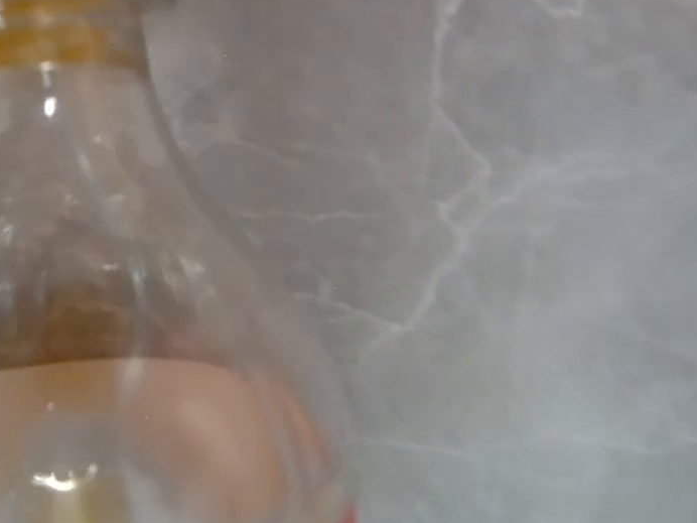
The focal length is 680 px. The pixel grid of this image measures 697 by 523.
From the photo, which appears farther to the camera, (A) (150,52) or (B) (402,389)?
(B) (402,389)

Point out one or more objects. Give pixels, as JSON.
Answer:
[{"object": "clear plastic bottle", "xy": [54, 324]}]

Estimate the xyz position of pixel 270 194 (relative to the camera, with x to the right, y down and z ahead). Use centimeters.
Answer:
(-1.2, -1.0, 11.0)

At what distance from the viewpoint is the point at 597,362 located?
140mm

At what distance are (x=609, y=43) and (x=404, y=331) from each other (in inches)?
2.19

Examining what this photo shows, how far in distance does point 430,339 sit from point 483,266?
0.047ft

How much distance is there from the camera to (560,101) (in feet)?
0.423

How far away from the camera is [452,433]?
131 mm

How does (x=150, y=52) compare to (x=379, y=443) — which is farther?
(x=379, y=443)

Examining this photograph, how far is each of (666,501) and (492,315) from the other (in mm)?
46

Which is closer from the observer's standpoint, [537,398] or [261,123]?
[261,123]

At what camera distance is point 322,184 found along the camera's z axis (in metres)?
0.114

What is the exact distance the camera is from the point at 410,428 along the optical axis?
0.127m

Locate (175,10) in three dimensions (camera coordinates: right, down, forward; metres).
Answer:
(-0.025, -0.035, 0.098)

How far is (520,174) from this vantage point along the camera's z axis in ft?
0.420

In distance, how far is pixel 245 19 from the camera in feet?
0.341

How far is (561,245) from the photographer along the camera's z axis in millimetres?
134

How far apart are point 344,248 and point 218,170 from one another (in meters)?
0.024
